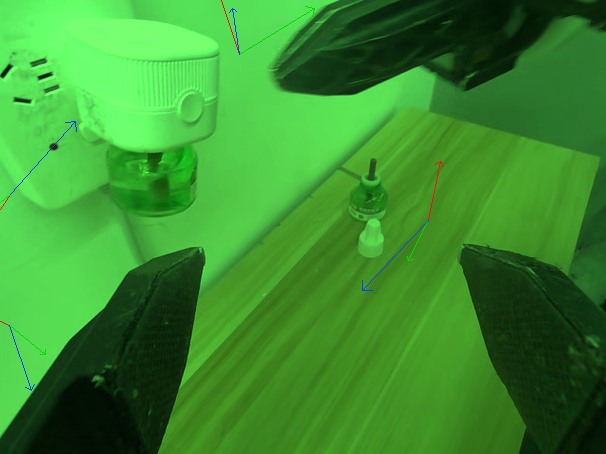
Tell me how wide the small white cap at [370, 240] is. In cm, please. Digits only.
2.6

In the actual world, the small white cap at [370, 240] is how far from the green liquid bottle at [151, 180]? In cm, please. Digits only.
25.3

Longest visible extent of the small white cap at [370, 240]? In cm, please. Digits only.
3.9

